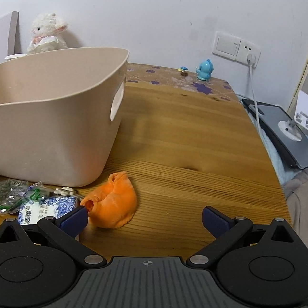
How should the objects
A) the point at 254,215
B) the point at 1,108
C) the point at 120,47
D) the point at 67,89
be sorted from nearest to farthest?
the point at 1,108, the point at 254,215, the point at 67,89, the point at 120,47

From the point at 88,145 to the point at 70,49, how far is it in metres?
0.213

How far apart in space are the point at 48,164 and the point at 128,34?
55.2 cm

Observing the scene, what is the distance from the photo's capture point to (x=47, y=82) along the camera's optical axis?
0.278 m

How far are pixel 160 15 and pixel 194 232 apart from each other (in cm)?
60.5

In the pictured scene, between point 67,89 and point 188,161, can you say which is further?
point 67,89

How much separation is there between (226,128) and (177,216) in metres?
0.218

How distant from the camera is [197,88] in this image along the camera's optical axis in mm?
456

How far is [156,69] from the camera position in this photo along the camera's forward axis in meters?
0.548

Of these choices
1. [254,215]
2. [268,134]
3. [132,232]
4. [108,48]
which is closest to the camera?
[132,232]

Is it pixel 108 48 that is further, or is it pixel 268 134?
pixel 268 134

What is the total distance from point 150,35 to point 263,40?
39.5 cm

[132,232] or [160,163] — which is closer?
[132,232]

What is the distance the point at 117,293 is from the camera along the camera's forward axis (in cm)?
3.8

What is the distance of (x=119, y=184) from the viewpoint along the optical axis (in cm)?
17.5

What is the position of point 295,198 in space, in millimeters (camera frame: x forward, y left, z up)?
(311, -330, -96)

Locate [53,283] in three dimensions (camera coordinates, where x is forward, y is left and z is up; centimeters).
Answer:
(3.7, 3.0, -3.8)

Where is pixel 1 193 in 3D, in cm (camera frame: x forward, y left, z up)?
(13.6, 16.2, -3.9)

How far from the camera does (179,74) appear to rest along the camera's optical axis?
532 mm

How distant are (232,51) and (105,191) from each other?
0.604 m

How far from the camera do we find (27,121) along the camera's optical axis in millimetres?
110

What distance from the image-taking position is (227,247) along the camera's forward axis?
0.062 meters

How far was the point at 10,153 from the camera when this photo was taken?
0.453 ft
